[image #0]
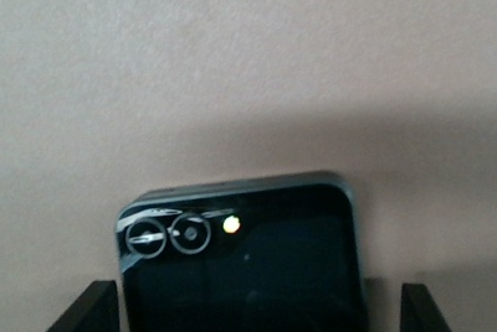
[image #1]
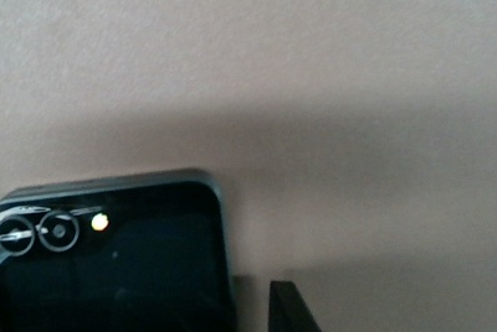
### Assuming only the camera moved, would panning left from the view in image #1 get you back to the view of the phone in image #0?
yes

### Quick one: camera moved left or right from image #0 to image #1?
right

